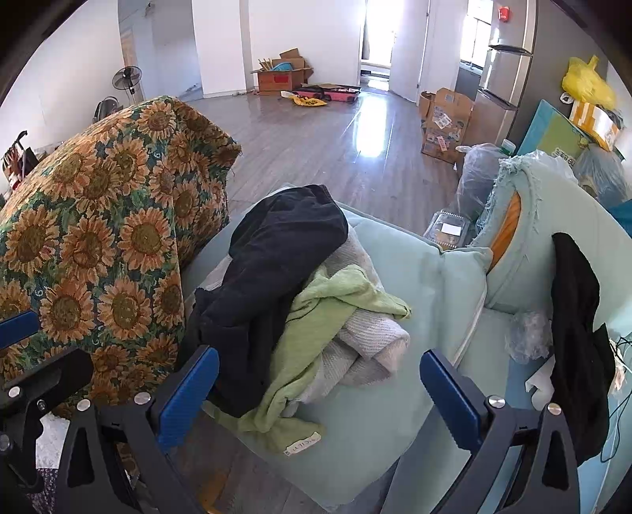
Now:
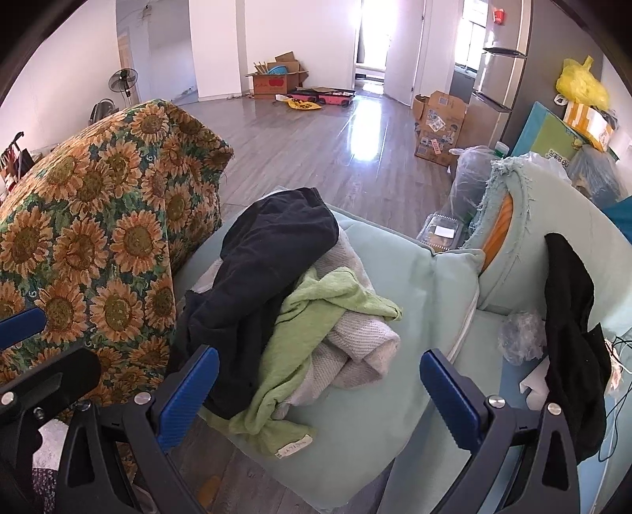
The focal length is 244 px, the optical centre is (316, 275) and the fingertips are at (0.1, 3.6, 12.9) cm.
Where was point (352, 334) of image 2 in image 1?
[362, 332]
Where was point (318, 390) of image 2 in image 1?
[328, 387]
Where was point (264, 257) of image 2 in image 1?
[275, 254]
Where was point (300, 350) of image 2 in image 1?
[311, 348]
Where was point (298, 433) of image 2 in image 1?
[307, 431]
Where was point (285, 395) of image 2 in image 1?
[296, 393]
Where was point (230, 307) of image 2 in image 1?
[241, 304]
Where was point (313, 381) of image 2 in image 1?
[323, 379]
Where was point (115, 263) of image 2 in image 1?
[123, 261]
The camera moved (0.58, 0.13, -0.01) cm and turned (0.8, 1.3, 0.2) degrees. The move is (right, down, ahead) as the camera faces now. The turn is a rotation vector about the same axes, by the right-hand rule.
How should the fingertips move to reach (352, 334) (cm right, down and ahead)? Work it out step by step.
Match in image 1: (362, 332)
Lens distortion: small
Without the rotation = (362, 332) rotated by (-0.8, -1.3, -0.2) degrees = (357, 335)
Disparity in x = 357 − 352 = 5 px, too small to triangulate
Depth by eye ≈ 25.0 cm
Right of the camera ≈ 3.7 cm
Down from the camera ≈ 6.2 cm
Offset = (right, down, depth) − fingertips = (3.7, 6.2, 25.0) − (0.1, 3.6, 12.9) = (3.6, 2.6, 12.1) cm
Between the fingers? no
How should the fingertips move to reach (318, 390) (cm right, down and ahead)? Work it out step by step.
Match in image 1: (328, 387)
Lens distortion: small
Without the rotation = (328, 387) rotated by (-0.8, -1.3, -0.2) degrees = (323, 391)
Disparity in x = 323 − 318 = 5 px, too small to triangulate
Depth by eye ≈ 25.2 cm
Right of the camera ≈ 0.2 cm
Down from the camera ≈ 12.8 cm
Offset = (right, down, depth) − fingertips = (0.2, 12.8, 25.2) − (0.1, 3.6, 12.9) = (0.1, 9.2, 12.3) cm
Between the fingers? no
